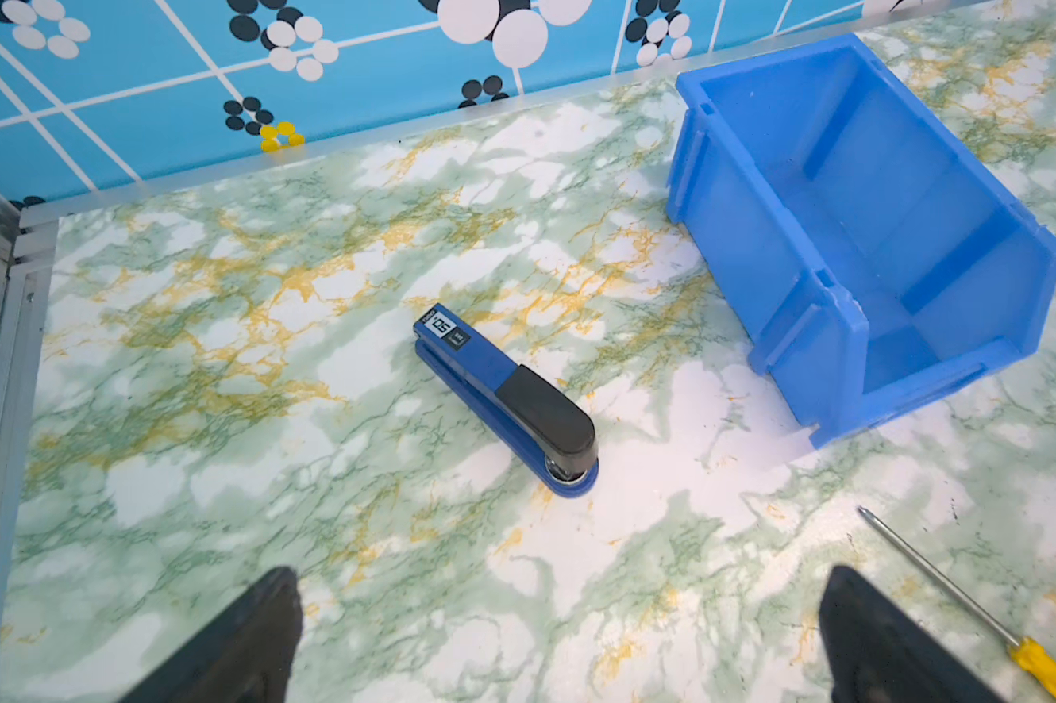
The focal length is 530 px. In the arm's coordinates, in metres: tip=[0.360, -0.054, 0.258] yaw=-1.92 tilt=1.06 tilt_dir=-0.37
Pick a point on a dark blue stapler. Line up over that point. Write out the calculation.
Dark blue stapler: pixel (536, 419)
Going straight down, the gripper lands at: (535, 652)
Offset right in the picture ≈ 0.000 m
Offset up in the picture ≈ 0.103 m
Picture right, in the arm's axes = (cos(yaw), sin(yaw)) = (cos(-1.92), sin(-1.92)) = (-0.342, -0.940)
Picture up, in the arm's axes = (-sin(yaw), cos(yaw)) = (0.940, -0.342)
Move = offset right · picture right + offset up · picture up = 0.000 · (-0.342, -0.940) + 0.103 · (0.940, -0.342) = (0.097, -0.035) m
New position = tip + move = (0.360, -0.054) + (0.097, -0.035) = (0.457, -0.089) m
Length of the move = √(0.097² + (-0.035)²) = 0.103 m
Already lined up (within 0.02 m)? 0.103 ≥ 0.02, so no
